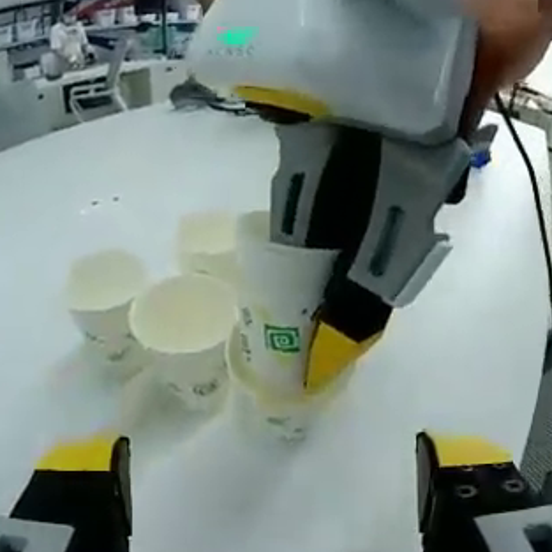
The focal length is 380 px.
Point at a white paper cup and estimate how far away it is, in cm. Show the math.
Pixel: (182, 318)
Endpoints: (172, 390), (188, 276)
Apparent span = √((188 - 172)² + (390 - 276)²) = 115 px
Physical span ≈ 7.9 cm
Depth = focal length × physical span / apparent span = 380 × 7.9 / 115 = 26.1 cm
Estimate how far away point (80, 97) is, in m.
2.111
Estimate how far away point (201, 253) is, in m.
0.292
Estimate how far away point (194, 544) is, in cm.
17.8
